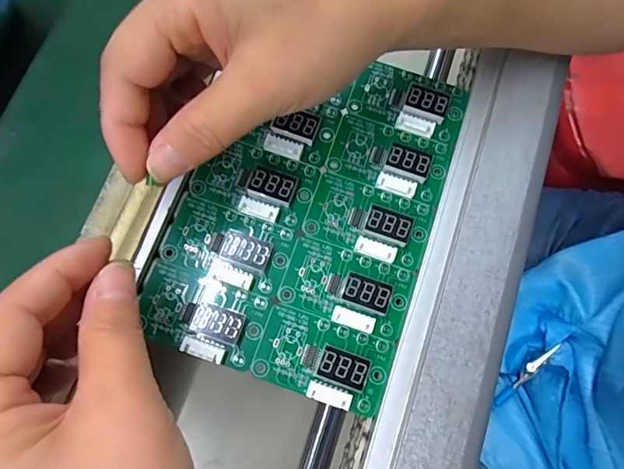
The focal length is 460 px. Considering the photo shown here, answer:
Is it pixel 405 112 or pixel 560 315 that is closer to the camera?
pixel 405 112

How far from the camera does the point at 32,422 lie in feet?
0.423

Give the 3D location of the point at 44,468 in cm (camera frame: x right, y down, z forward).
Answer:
(-7.1, 6.2, 12.2)

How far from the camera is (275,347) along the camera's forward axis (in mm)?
221

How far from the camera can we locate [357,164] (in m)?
0.247

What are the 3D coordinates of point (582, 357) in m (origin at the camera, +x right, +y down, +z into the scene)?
(0.187, 0.085, 0.319)

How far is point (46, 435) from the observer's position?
129 mm

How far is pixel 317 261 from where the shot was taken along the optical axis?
0.233 m

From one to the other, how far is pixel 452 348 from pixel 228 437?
0.581 feet

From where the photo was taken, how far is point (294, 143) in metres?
0.242

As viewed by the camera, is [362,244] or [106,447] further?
[362,244]

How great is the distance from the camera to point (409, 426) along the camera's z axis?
0.204 metres

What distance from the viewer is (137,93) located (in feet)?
0.557

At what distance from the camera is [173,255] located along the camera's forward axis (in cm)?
23.0

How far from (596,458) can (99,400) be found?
310 millimetres

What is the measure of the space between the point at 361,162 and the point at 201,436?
210 mm

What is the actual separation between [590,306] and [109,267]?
1.044 feet

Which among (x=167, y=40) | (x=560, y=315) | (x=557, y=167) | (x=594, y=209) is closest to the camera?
(x=167, y=40)

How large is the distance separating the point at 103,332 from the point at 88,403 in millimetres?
26

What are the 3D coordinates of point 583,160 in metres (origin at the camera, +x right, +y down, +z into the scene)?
(0.354, -0.097, 0.599)

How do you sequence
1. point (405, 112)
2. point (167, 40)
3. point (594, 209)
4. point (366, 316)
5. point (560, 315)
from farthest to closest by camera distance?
point (594, 209) > point (560, 315) > point (405, 112) > point (366, 316) > point (167, 40)

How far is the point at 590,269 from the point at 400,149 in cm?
21.5

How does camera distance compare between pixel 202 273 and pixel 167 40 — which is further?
pixel 202 273
